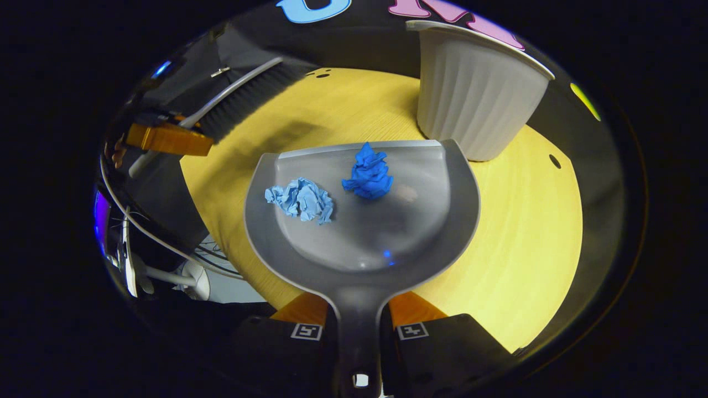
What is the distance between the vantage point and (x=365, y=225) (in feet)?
0.529

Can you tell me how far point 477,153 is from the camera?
0.606 feet

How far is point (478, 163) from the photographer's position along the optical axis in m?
0.196

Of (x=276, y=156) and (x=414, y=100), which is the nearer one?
(x=276, y=156)

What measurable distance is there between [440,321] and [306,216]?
14.6 cm

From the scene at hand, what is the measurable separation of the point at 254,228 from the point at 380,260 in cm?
11.6

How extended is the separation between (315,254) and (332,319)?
81 mm

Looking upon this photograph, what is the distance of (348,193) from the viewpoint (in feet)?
0.566

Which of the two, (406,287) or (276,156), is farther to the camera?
(276,156)

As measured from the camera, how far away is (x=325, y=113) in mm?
298

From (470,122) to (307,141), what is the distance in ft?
0.782

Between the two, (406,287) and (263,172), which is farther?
(263,172)

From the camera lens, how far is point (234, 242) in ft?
0.664

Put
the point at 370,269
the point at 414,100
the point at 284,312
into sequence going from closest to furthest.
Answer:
the point at 284,312 < the point at 370,269 < the point at 414,100

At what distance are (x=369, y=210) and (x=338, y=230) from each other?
36 millimetres

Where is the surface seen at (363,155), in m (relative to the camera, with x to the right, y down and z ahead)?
(0.008, -0.053, 0.166)

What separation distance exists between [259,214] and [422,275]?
6.02 inches

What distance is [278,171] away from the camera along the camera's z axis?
0.186m

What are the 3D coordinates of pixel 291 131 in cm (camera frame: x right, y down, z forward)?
(-11.7, -14.9, 28.6)

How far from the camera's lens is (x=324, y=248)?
0.156m

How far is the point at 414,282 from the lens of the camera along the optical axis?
0.347ft

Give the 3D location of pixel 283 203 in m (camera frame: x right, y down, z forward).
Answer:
(-0.072, 0.000, 0.167)

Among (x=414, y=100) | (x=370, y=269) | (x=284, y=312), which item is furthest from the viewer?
(x=414, y=100)
